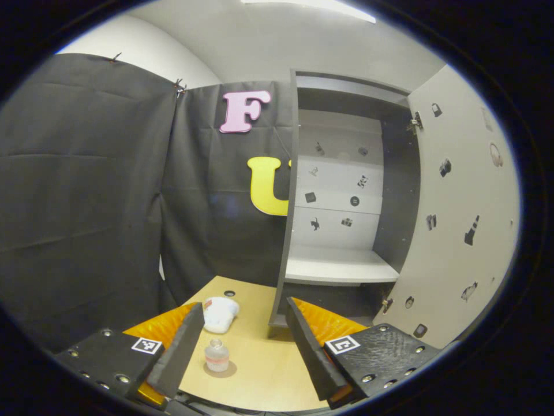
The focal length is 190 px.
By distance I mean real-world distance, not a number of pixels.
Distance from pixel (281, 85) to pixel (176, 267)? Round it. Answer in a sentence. The actual distance between pixel (176, 267) and pixel (281, 85) is close to 1.43 m.
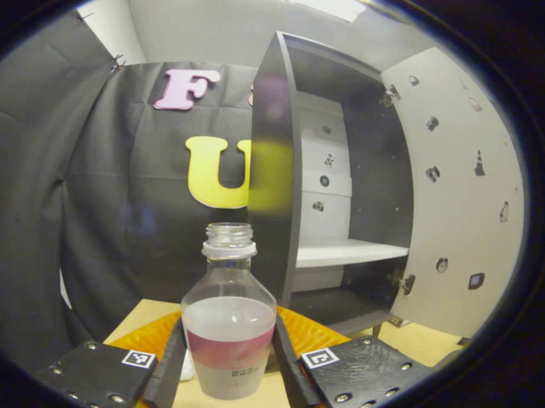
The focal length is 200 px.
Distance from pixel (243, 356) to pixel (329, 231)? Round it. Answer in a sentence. The actual distance between pixel (329, 231) and pixel (243, 356) is close to 0.63 m.
